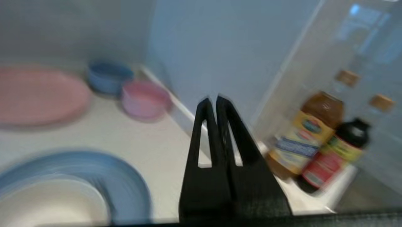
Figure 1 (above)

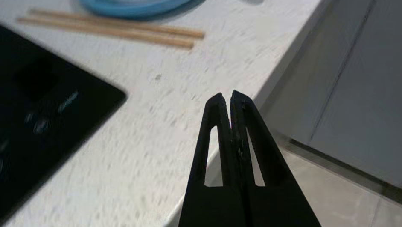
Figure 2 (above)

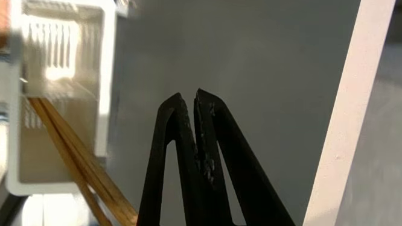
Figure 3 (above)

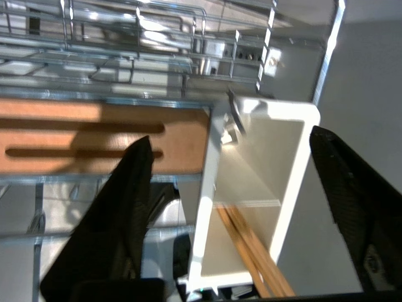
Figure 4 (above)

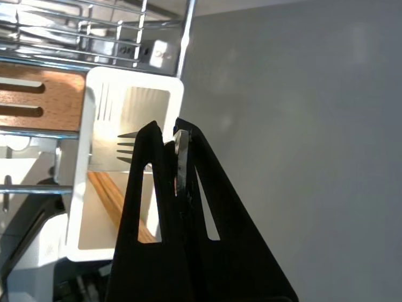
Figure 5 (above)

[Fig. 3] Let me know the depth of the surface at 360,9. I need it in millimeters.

116 millimeters.

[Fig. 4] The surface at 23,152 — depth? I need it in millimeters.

164 millimeters.

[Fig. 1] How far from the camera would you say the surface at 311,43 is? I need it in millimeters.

294 millimeters.

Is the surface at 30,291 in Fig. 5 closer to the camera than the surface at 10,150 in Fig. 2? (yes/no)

No.

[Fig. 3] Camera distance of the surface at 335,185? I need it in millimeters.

112 millimeters.

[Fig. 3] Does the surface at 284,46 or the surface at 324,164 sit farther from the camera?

The surface at 284,46.

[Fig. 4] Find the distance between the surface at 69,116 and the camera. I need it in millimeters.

161 millimeters.

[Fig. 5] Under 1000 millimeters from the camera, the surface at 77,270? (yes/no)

Yes.

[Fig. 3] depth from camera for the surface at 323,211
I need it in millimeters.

112 millimeters.

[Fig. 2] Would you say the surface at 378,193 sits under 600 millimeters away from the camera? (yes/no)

No.

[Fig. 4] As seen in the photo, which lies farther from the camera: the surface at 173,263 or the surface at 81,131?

The surface at 173,263.

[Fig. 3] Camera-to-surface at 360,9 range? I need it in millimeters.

116 millimeters.

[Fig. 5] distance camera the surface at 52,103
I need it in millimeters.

248 millimeters.

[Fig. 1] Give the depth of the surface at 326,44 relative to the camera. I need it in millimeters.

325 millimeters.

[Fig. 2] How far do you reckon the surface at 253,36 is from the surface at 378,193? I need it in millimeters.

1024 millimeters.

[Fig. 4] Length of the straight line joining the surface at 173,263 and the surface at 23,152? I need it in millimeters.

568 millimeters.

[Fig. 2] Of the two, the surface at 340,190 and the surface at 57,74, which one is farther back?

The surface at 340,190.

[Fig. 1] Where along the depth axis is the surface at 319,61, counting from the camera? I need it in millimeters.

352 millimeters.

